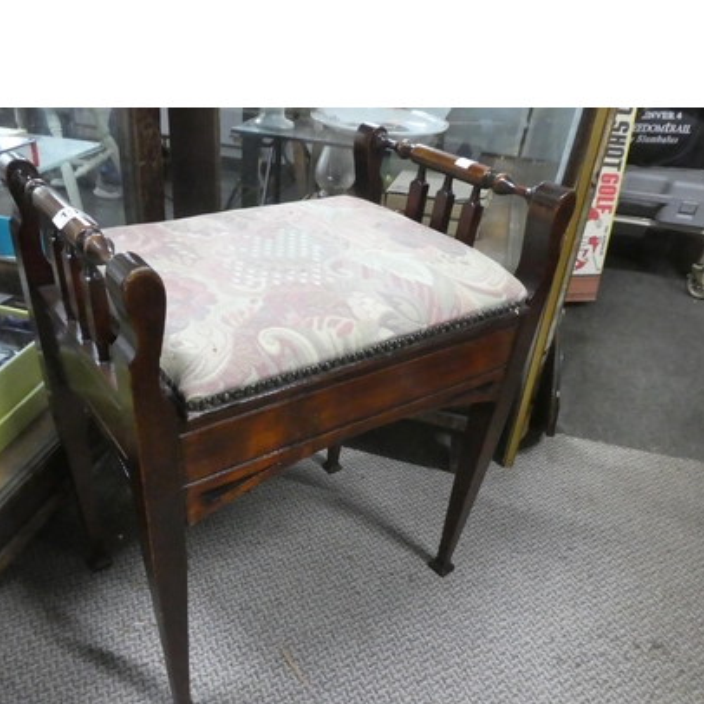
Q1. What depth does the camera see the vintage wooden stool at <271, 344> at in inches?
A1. About 39.6 in from the camera.

